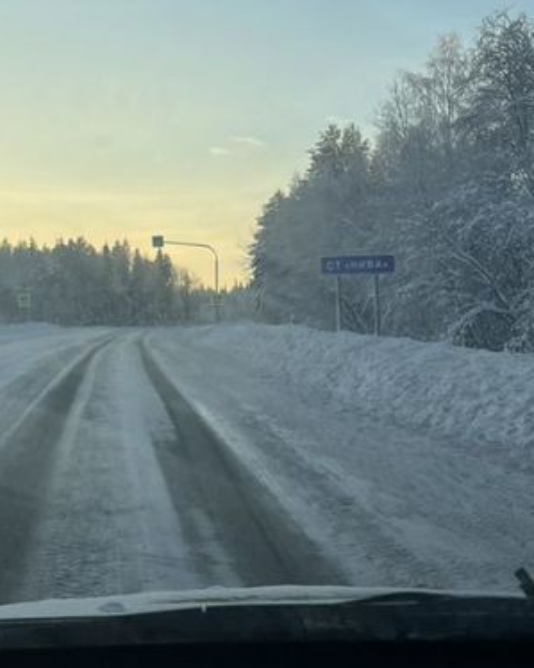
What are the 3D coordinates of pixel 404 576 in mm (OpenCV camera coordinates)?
(755, 1341, 6888)

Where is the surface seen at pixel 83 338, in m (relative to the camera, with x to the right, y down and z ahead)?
(-7.70, 0.18, 48.87)

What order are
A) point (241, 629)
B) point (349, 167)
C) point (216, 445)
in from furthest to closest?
point (349, 167) > point (216, 445) > point (241, 629)

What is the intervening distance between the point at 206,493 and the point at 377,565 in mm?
2614

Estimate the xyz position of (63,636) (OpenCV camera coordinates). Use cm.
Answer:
(-53, 78, 311)

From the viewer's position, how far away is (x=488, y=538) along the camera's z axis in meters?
8.21

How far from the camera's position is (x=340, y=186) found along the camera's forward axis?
182 ft

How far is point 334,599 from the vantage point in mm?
3609

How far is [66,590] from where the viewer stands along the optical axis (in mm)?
6234

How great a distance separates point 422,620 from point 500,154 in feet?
111

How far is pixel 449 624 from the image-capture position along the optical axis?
134 inches

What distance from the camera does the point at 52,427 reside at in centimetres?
1359

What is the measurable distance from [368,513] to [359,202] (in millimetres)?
42556

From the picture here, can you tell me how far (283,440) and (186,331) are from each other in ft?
165

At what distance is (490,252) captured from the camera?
1360 inches

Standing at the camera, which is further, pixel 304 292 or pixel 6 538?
pixel 304 292

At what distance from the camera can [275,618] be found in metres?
3.34

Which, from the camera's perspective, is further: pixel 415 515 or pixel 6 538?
pixel 415 515

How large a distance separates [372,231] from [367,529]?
123ft

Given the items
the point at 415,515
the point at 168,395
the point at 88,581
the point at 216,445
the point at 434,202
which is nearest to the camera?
the point at 88,581

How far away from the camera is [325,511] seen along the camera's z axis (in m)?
8.95

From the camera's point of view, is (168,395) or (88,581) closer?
(88,581)

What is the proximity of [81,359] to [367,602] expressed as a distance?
25701 mm
